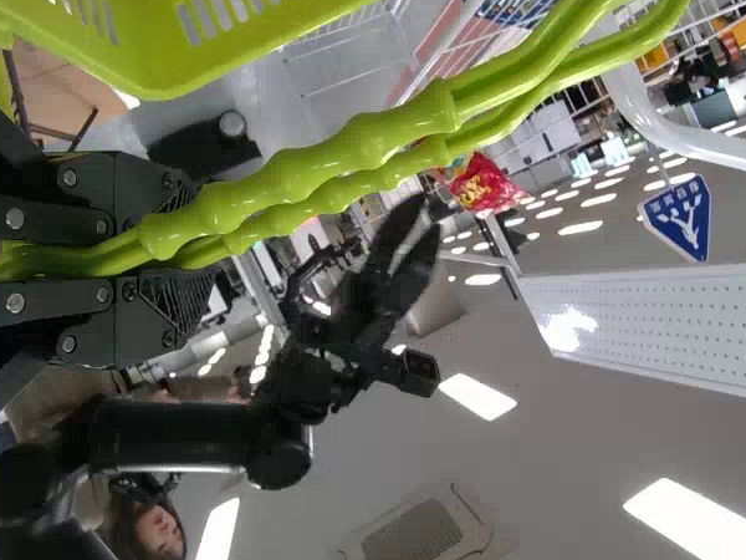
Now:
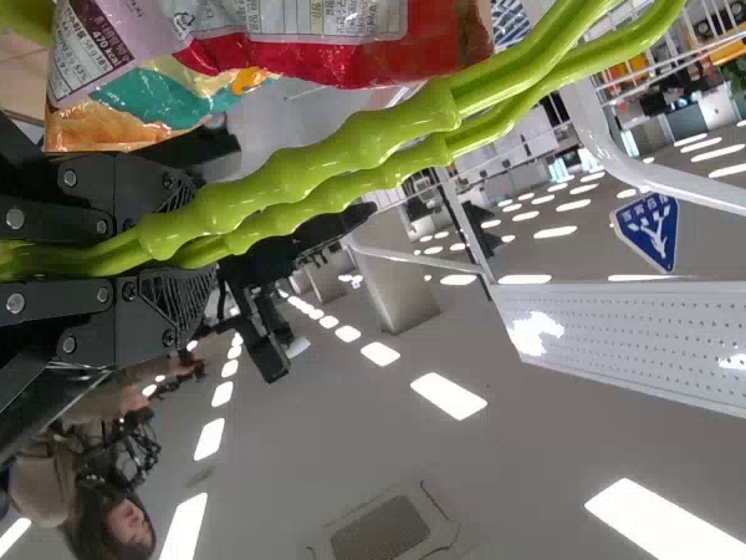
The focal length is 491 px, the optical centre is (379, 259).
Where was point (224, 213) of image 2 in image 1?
moved
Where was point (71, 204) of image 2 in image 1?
on the gripper
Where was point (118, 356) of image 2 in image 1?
on the gripper
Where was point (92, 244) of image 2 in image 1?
on the gripper
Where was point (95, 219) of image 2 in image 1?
on the gripper
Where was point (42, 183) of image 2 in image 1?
on the gripper
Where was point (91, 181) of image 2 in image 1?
on the gripper
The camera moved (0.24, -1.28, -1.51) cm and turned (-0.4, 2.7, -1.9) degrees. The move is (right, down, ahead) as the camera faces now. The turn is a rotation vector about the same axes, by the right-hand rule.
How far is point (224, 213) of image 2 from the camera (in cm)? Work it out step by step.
In image 1: it moved, so can't triangulate
Estimated depth ≈ 13.8 cm
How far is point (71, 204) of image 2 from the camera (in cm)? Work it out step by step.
In image 1: it moves with the camera, so can't triangulate
Estimated depth ≈ 13.4 cm
